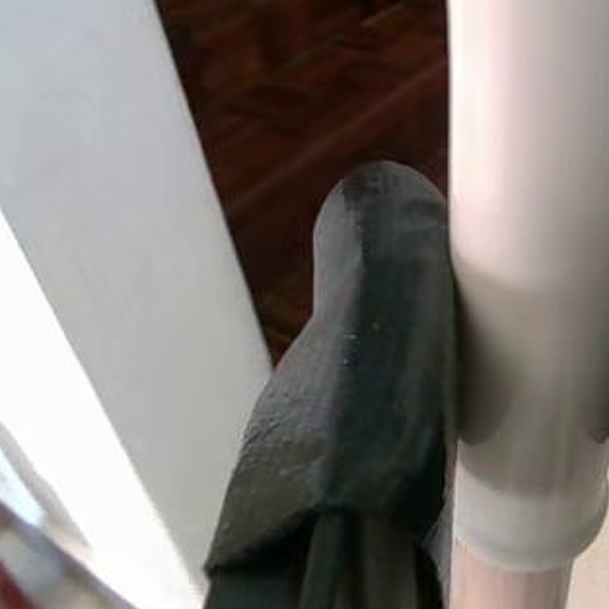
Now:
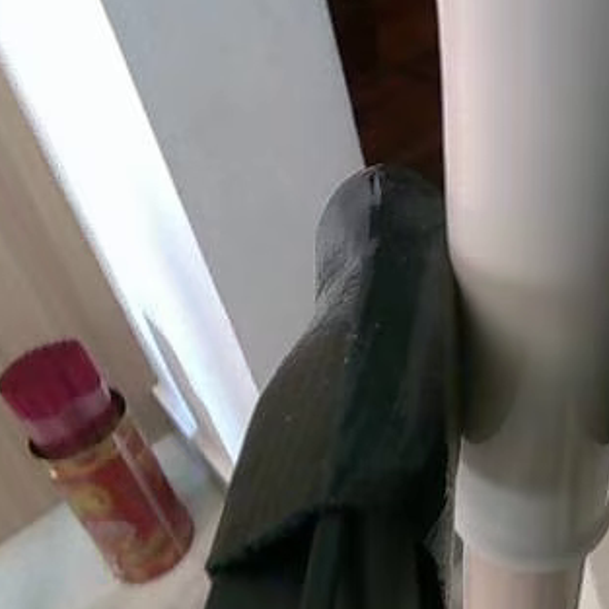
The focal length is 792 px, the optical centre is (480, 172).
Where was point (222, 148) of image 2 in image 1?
[69, 197]
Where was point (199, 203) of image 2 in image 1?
[48, 257]
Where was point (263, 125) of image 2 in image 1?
[111, 169]
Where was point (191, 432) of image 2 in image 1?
[37, 521]
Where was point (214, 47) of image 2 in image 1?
[53, 91]
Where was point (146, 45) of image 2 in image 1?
out of view
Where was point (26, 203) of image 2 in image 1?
out of view
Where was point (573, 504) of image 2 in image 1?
on the gripper
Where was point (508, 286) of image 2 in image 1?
moved
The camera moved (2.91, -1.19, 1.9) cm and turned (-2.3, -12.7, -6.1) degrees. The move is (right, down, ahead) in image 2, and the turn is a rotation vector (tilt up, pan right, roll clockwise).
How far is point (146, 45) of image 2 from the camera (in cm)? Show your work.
Match in image 1: out of view, so can't triangulate
Depth by eye ≈ 48.7 cm
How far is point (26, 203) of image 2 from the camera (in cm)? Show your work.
Match in image 1: out of view, so can't triangulate
Depth by eye ≈ 91.8 cm
